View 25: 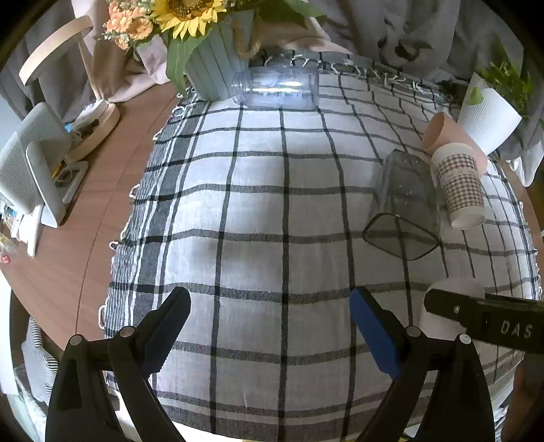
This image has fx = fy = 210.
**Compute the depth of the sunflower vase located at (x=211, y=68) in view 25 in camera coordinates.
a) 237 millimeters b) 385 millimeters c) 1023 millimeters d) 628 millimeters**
a) 237 millimeters

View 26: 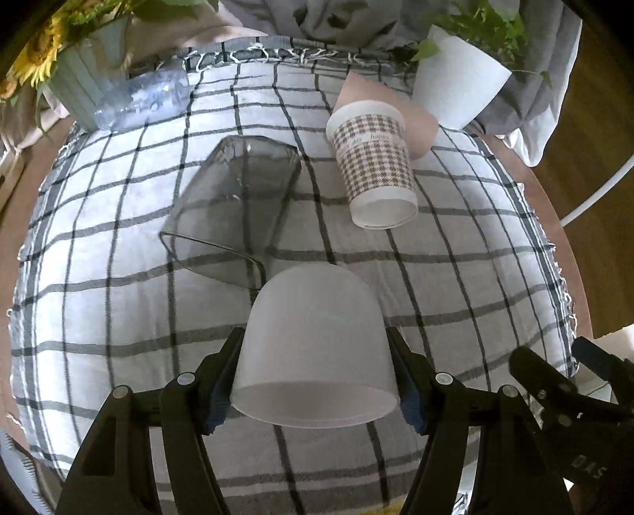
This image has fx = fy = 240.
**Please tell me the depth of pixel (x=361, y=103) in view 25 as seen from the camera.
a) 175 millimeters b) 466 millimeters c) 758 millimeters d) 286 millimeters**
d) 286 millimeters

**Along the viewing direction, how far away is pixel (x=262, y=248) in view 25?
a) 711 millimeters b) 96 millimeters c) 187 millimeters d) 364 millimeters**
c) 187 millimeters

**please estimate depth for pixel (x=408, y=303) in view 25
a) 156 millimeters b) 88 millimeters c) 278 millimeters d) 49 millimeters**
a) 156 millimeters

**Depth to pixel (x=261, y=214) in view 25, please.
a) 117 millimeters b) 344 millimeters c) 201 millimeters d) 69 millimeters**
c) 201 millimeters

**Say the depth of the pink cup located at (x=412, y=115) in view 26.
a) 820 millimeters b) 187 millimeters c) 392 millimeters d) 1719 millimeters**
b) 187 millimeters

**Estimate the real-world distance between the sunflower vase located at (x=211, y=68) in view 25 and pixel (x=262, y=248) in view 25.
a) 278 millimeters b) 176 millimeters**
a) 278 millimeters

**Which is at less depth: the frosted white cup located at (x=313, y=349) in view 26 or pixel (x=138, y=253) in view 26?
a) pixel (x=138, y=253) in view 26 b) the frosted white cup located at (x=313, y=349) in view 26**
b) the frosted white cup located at (x=313, y=349) in view 26

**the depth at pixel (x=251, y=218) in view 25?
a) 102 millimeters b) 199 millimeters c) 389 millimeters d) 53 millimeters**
b) 199 millimeters

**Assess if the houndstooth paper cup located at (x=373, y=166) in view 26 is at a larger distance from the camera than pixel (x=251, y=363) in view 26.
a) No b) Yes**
b) Yes

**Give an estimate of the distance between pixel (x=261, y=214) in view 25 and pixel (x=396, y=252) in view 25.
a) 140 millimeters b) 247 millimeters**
a) 140 millimeters

